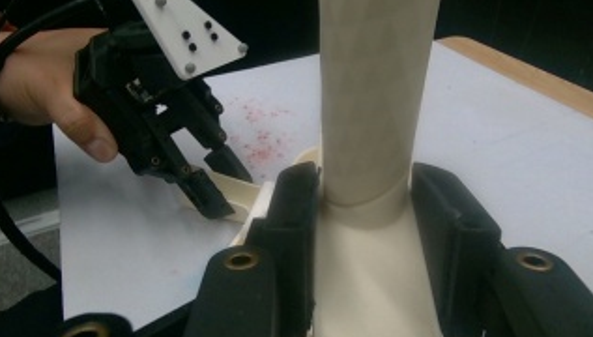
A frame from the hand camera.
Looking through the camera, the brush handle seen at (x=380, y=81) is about 7.7 cm away.
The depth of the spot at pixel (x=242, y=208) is 30.7 cm.
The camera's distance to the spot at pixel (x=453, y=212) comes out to 7.9 cm.
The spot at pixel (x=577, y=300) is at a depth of 5.8 cm.
